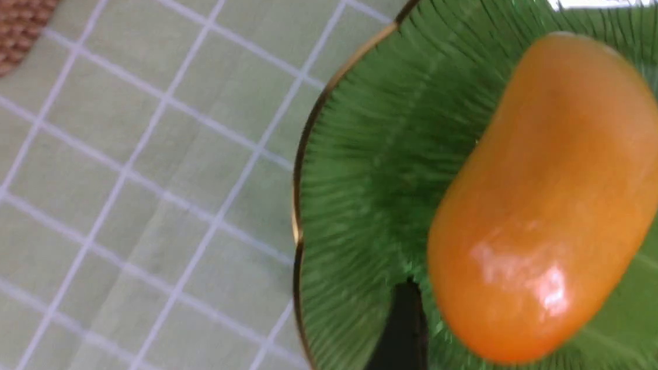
dist the mango @ <549, 196> to point <628, 332> - 11.1 centimetres.
measured depth of point <0, 123> - 25.7 centimetres.
point <434, 5> range from camera - 19.7 centimetres.
measured depth of the mango @ <549, 196> - 15.0 centimetres.
estimated depth of point <497, 7> - 20.2 centimetres.
estimated depth of point <32, 216> - 25.5 centimetres.
camera-to-point <54, 70> distance - 25.3 centimetres.
